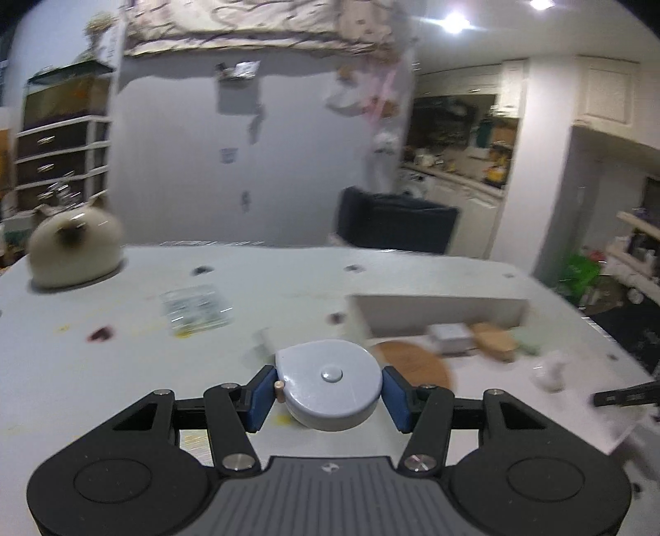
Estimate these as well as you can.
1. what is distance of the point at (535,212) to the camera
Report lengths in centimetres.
151.3 centimetres
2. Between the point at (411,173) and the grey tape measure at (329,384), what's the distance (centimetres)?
309.6 centimetres
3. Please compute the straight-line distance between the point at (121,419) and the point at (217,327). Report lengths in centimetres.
26.2 centimetres
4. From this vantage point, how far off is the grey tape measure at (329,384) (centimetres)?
12.9 centimetres
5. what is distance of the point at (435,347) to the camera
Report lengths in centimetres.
33.8 centimetres
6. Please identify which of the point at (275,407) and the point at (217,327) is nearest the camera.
the point at (275,407)
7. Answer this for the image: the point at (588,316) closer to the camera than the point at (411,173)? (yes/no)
yes
